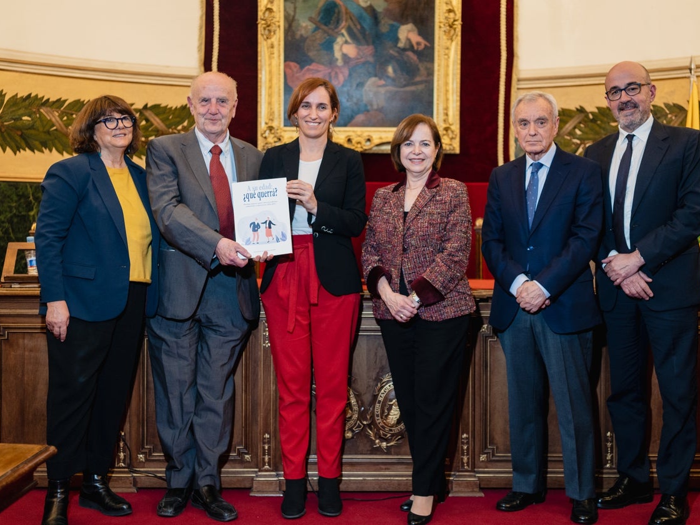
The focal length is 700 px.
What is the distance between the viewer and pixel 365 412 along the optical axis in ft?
10.5

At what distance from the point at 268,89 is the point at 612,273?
366 centimetres

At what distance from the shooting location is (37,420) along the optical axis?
3.13 meters

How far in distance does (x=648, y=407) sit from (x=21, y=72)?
4770mm

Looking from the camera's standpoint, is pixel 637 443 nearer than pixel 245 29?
Yes

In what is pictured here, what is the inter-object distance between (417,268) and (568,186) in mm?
679

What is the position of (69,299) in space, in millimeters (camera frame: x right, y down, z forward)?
(-1104, 144, 2741)

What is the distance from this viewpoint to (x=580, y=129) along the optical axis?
18.6 feet

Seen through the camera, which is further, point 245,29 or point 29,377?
point 245,29

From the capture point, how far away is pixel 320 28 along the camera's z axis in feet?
18.9

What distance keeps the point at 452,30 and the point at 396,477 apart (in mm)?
3869

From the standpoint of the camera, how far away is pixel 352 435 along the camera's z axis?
321cm

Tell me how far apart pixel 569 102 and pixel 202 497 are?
432 cm

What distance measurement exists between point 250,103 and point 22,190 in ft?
6.17

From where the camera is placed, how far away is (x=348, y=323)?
2.83 m

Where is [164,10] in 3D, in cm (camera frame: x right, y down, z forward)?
(-151, -205, 569)

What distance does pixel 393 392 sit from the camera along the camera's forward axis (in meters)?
3.20

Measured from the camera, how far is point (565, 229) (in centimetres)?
279

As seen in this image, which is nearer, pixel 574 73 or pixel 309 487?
pixel 309 487

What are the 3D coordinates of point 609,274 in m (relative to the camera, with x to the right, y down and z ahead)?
(1.05, 0.05, 2.85)

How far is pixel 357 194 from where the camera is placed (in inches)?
113
